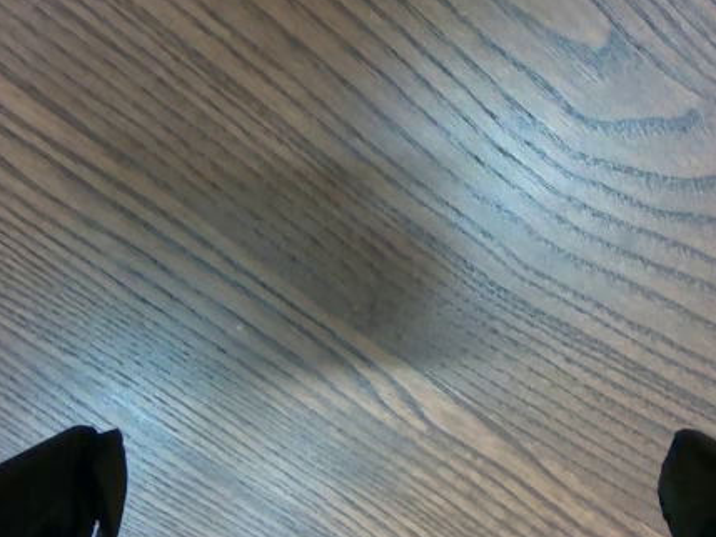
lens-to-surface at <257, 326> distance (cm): 18.5
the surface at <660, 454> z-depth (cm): 20.2
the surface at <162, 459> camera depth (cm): 19.8
